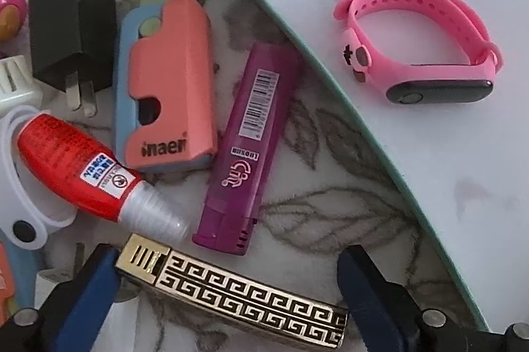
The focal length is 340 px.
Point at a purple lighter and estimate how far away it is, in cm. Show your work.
Position in the image: (248, 147)
Edge pixels: (217, 251), (279, 44)
Apparent size = √((279 − 217)² + (251 − 44)²) = 216 px
Physical size ≈ 8.1 cm
Depth = focal length × physical size ÷ apparent size = 340 × 8.1 ÷ 216 = 12.8 cm
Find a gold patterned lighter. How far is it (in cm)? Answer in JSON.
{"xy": [242, 292], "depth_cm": 10.3}
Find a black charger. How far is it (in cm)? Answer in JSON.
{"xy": [73, 25], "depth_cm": 11.8}
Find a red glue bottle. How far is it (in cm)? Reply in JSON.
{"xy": [92, 170], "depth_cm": 11.9}
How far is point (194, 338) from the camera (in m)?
0.124
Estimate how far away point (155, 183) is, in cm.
13.8
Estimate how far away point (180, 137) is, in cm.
11.7
